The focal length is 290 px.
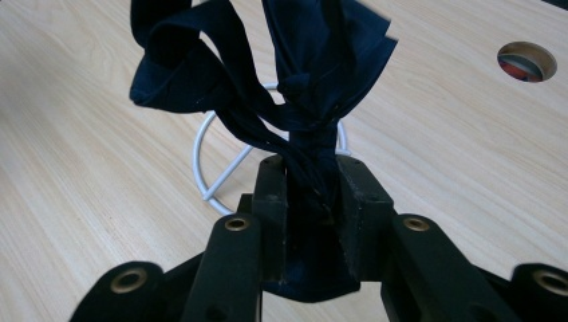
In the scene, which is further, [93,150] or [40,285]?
[93,150]

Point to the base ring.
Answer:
(216, 167)

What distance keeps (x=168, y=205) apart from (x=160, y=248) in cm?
3.5

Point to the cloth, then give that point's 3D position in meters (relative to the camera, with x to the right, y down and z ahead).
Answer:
[306,54], at (0.006, -0.030, 0.081)

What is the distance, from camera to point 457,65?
278mm

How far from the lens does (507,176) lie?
0.231 meters

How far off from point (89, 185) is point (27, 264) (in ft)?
0.249

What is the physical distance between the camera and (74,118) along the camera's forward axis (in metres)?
0.297

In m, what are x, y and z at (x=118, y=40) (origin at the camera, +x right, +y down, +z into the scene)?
(-0.192, -0.139, 0.336)

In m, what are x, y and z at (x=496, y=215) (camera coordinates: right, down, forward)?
(0.162, 0.042, 0.220)

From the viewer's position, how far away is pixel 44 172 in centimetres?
27.4

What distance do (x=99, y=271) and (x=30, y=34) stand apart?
0.321 m

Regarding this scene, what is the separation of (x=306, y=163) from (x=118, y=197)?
0.228 meters

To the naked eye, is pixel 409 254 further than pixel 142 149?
No

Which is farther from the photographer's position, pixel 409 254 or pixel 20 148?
pixel 20 148

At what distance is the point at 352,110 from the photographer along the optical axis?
26.8 cm

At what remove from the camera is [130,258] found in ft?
0.762

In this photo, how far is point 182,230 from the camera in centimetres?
23.8

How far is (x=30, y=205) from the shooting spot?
26.1cm
